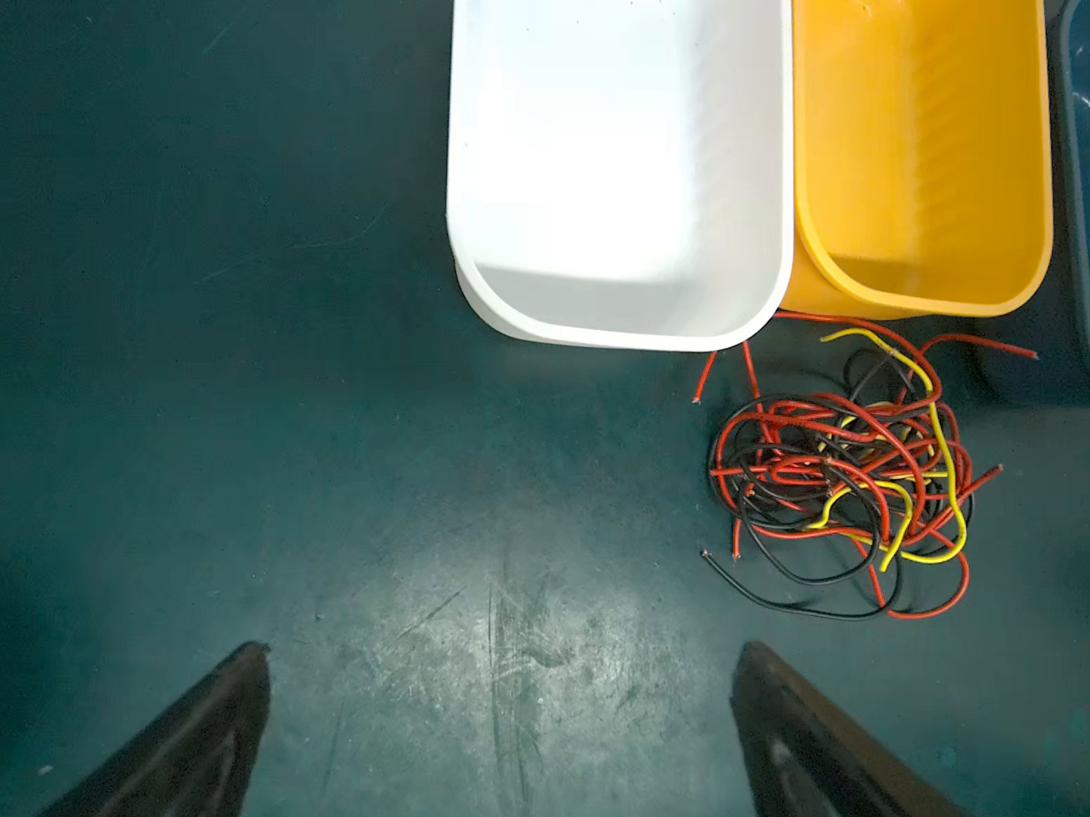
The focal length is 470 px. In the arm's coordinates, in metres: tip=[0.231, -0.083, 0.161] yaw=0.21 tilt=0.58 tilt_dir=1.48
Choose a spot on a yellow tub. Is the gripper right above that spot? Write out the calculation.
Yellow tub: pixel (925, 226)
Going straight down, the gripper lands at: (434, 536)
Offset right in the image: about 0.320 m
Offset up in the image: about 0.178 m
Image right, in the arm's axes = (cos(yaw), sin(yaw)) = (cos(0.21), sin(0.21)) = (0.978, 0.208)
Image up, in the arm's axes = (-sin(yaw), cos(yaw)) = (-0.208, 0.978)
Move = offset right * image right + offset up * image up = 0.320 * (0.978, 0.208) + 0.178 * (-0.208, 0.978) = (0.276, 0.241) m
Target = tip + move = (0.231, -0.083) + (0.276, 0.241) = (0.507, 0.158) m
Length of the move = sqrt(0.276^2 + 0.241^2) = 0.366 m
Lined up (within 0.02 m)? 0.366 >= 0.02, so no
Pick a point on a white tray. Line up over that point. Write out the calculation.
White tray: pixel (620, 177)
Going straight down, the gripper lands at: (434, 536)
Offset right in the image: about 0.107 m
Offset up in the image: about 0.191 m
Image right, in the arm's axes = (cos(yaw), sin(yaw)) = (cos(0.21), sin(0.21)) = (0.978, 0.208)
Image up, in the arm's axes = (-sin(yaw), cos(yaw)) = (-0.208, 0.978)
Move = offset right * image right + offset up * image up = 0.107 * (0.978, 0.208) + 0.191 * (-0.208, 0.978) = (0.065, 0.209) m
Target = tip + move = (0.231, -0.083) + (0.065, 0.209) = (0.296, 0.126) m
Length of the move = sqrt(0.065^2 + 0.209^2) = 0.219 m
Lined up already (within 0.02 m)? 0.219 >= 0.02, so no
